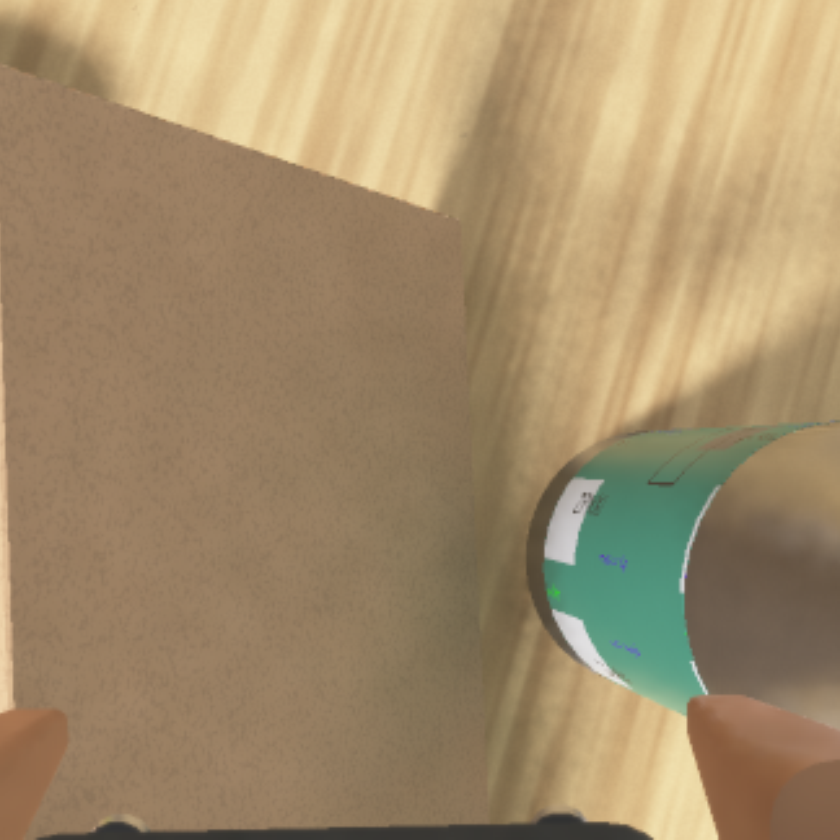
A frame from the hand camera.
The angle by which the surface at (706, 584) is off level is 90 degrees.
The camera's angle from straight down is 11 degrees.
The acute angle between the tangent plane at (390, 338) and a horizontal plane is 55 degrees.
